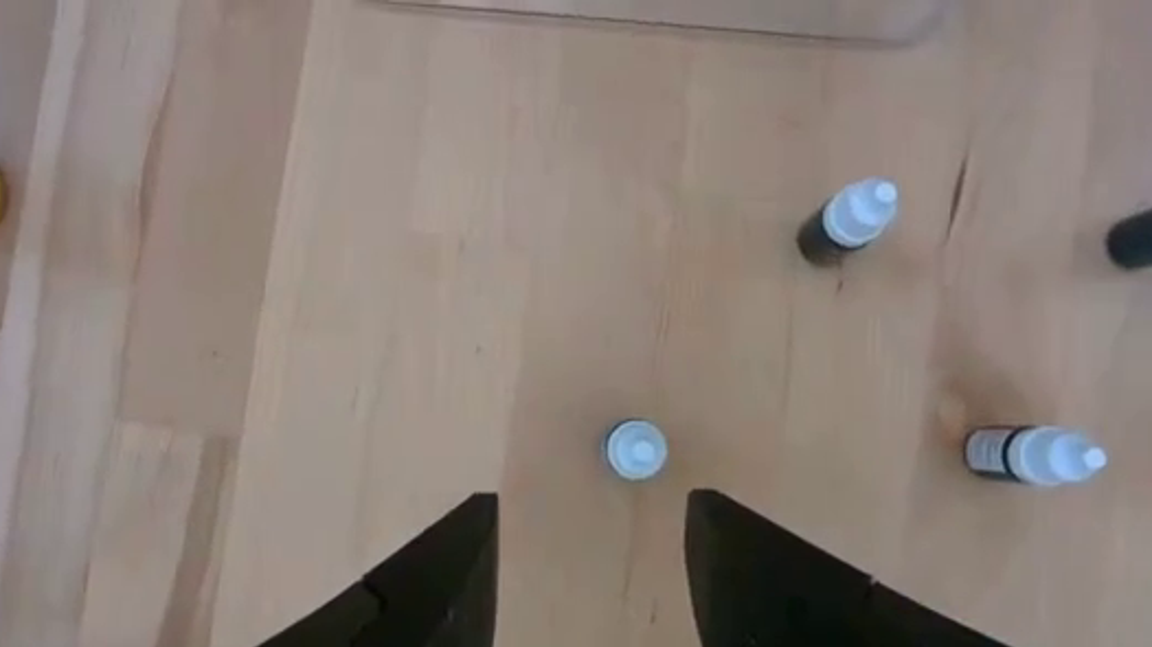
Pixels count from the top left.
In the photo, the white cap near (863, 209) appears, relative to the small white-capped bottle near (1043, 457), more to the left.
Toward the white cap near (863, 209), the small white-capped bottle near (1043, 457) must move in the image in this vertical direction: up.
